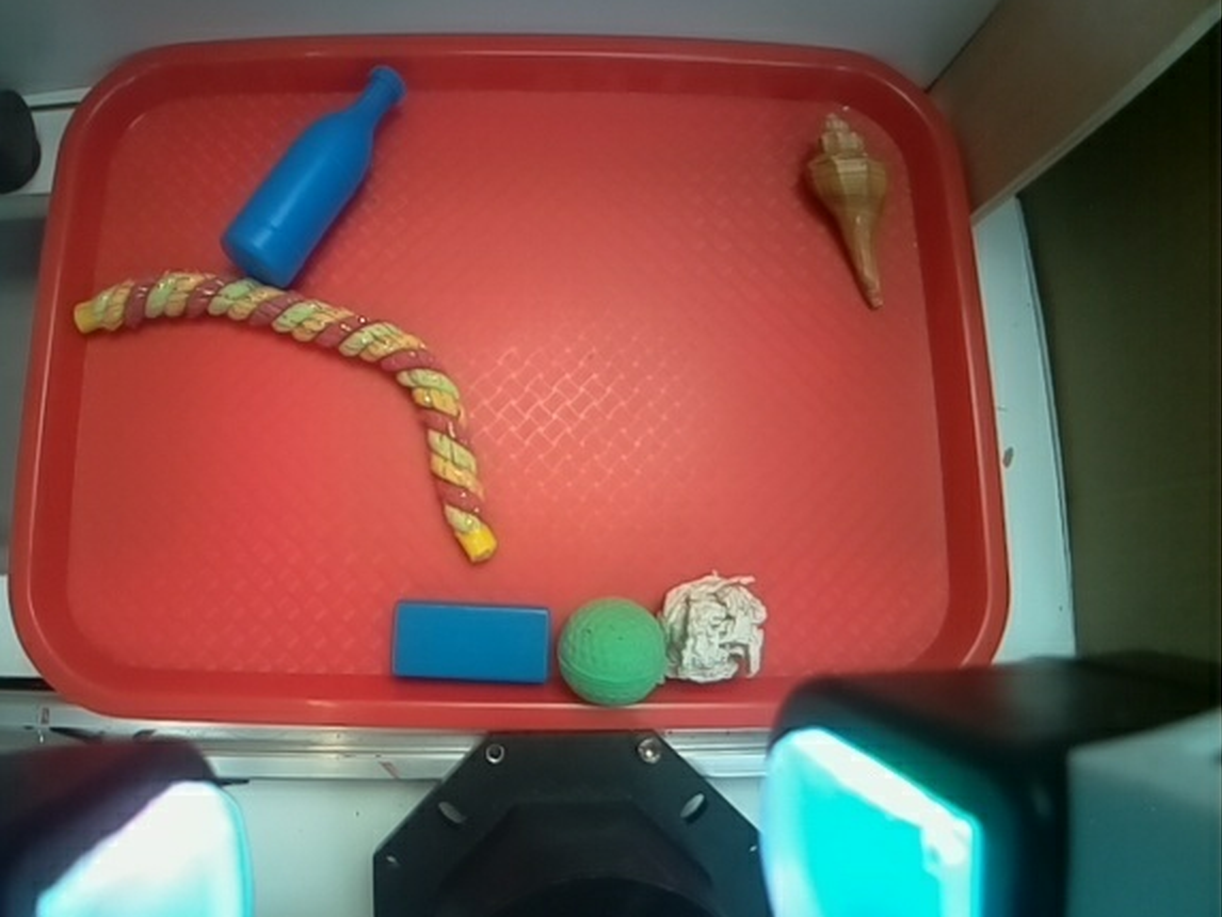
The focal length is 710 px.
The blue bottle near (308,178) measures 1.4 inches across.
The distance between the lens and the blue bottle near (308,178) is 12.3 inches.
